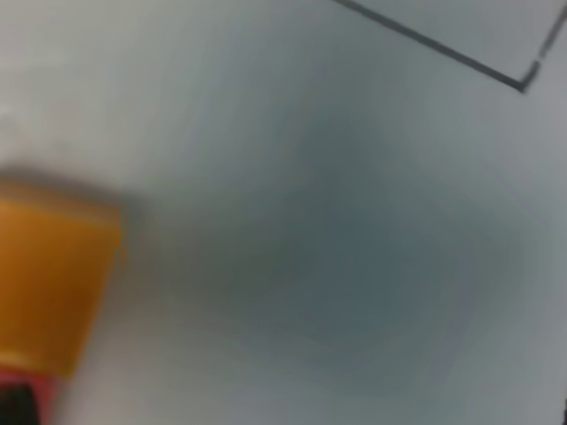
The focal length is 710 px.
true distance the orange cube at (19,282) to the point at (14,2) ... 82 mm
farther target (the orange cube at (19,282), the point at (239,323)) ... The point at (239,323)
the point at (14,2) or the point at (84,324) farther away ... The point at (14,2)
the point at (341,4) distance to camera ... 213 mm
dist the point at (143,268) to the point at (341,4) ... 98 mm
